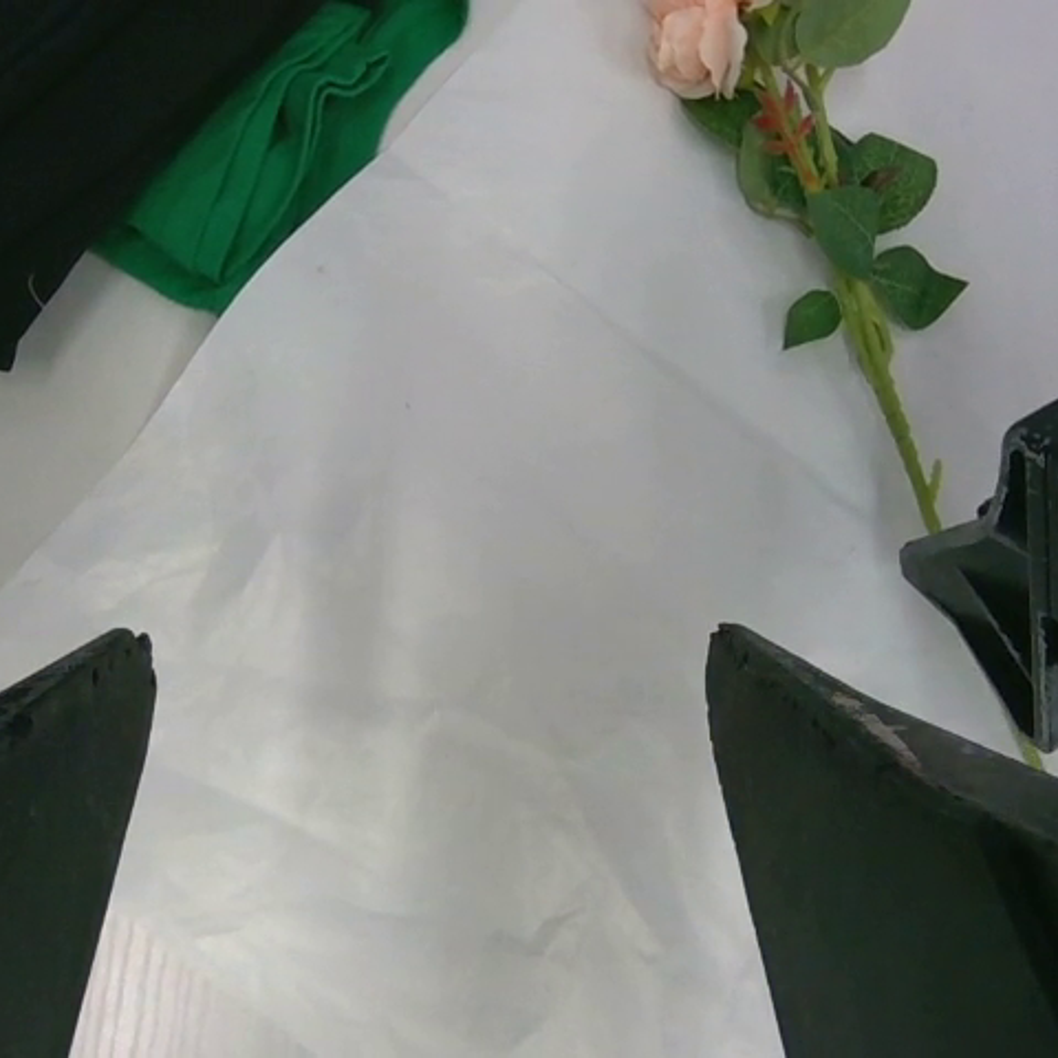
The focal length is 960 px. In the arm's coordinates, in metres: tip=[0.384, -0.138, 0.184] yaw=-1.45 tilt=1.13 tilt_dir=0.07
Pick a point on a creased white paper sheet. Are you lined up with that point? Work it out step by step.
Creased white paper sheet: at (490, 468)
Going straight down, the gripper lands at: (373, 713)
Gap right in the picture ≈ 0.039 m
Gap up in the picture ≈ 0.083 m
Picture right, in the arm's axes = (cos(yaw), sin(yaw)) = (cos(-1.45), sin(-1.45)) = (0.121, -0.993)
Picture up, in the arm's axes = (-sin(yaw), cos(yaw)) = (0.993, 0.121)
Move = gap right · picture right + gap up · picture up = 0.039 · (0.121, -0.993) + 0.083 · (0.993, 0.121) = (0.087, -0.029) m
Target = tip + move = (0.384, -0.138) + (0.087, -0.029) = (0.471, -0.167) m
Length of the move = √(0.087² + (-0.029)²) = 0.092 m
Lined up (within 0.02 m)? 0.092 ≥ 0.02, so no
